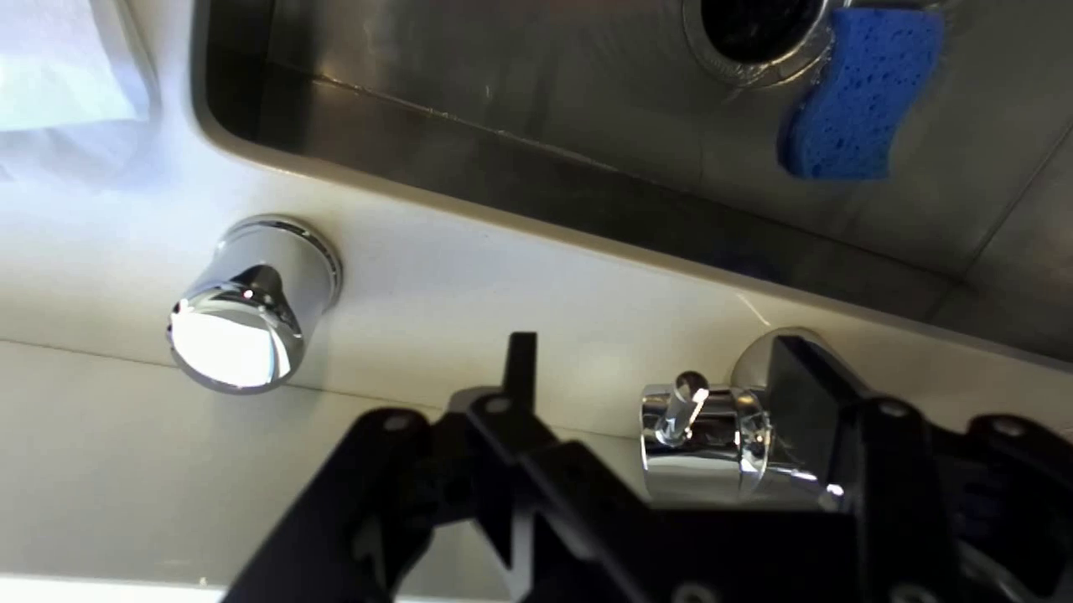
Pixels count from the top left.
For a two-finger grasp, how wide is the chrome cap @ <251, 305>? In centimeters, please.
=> about 3.9 centimeters
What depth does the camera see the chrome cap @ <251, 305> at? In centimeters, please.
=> about 19.1 centimeters
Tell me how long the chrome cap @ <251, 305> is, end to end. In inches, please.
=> about 2.7 inches
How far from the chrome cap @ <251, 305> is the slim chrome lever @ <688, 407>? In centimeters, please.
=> about 15.4 centimeters
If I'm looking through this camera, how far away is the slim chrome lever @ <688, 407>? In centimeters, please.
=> about 22.7 centimeters
